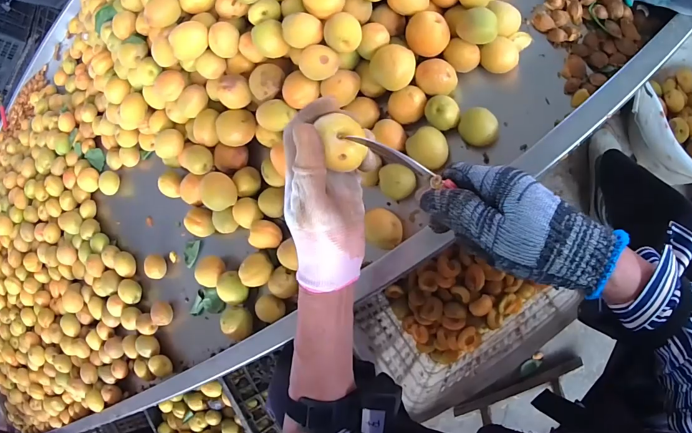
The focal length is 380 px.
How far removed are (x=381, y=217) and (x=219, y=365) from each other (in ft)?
0.96

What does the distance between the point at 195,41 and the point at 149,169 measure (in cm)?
29.7

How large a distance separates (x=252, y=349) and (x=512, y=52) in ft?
1.52

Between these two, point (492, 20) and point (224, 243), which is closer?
point (492, 20)

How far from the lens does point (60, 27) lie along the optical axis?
79.0 centimetres

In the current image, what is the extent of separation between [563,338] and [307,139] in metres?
0.72

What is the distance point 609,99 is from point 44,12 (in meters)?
2.34

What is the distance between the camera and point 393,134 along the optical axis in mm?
401

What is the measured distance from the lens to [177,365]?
22.29 inches

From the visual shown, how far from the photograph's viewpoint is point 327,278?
0.955 feet

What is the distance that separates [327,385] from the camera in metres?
0.31

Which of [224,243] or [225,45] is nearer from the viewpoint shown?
[225,45]

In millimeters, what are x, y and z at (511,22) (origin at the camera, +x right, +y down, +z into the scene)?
(190, -210, 361)

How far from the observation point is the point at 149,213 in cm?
60.5

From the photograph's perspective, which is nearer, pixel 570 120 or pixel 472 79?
pixel 570 120

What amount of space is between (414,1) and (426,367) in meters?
0.67

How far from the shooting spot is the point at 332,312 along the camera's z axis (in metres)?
0.30

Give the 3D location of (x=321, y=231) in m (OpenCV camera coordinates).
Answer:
(-0.018, 0.011, 0.273)

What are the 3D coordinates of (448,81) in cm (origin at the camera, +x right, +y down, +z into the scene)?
(11.2, -14.2, 38.3)

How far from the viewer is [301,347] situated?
0.31 meters

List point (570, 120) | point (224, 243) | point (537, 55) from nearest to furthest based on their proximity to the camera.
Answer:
point (570, 120) < point (537, 55) < point (224, 243)

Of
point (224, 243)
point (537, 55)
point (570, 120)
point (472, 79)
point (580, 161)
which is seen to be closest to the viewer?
point (570, 120)

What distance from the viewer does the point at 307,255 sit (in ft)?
0.93
